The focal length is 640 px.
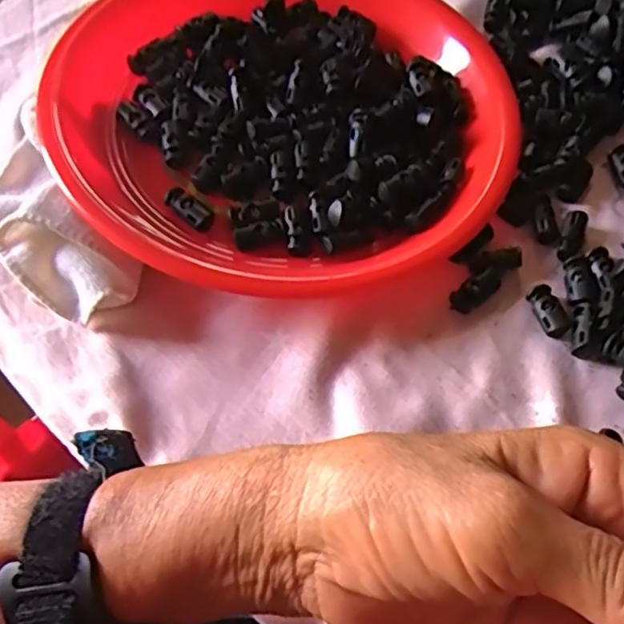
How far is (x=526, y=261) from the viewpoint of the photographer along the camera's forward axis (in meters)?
0.350

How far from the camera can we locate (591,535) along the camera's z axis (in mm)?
147

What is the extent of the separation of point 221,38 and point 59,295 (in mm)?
187

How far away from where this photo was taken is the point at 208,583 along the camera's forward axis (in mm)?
190

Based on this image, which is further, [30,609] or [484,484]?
[30,609]

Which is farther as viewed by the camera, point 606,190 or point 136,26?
point 136,26

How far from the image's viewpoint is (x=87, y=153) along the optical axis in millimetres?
360

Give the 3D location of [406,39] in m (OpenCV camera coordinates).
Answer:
(0.061, -0.171, 0.430)

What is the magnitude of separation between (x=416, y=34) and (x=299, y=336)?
224 millimetres

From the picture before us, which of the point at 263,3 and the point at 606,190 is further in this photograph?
the point at 263,3

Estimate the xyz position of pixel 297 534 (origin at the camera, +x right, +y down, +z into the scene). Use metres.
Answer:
(-0.004, 0.063, 0.173)

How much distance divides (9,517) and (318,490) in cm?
11.1

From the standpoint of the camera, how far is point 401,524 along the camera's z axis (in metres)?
0.154

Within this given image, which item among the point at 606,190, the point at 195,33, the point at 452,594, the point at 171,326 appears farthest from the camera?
the point at 195,33

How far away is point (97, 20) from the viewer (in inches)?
15.90

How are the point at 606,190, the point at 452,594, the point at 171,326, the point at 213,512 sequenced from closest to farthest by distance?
the point at 452,594
the point at 213,512
the point at 171,326
the point at 606,190

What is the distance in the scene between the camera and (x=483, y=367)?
31.6 cm

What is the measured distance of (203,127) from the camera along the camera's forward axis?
1.232 ft

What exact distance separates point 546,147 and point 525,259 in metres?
0.072

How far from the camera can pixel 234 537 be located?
0.184 meters

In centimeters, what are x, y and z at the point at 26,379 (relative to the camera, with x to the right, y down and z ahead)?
(-15.4, 3.8, 34.6)

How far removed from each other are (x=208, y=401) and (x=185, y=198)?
4.36 inches

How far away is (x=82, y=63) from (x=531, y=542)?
357 mm
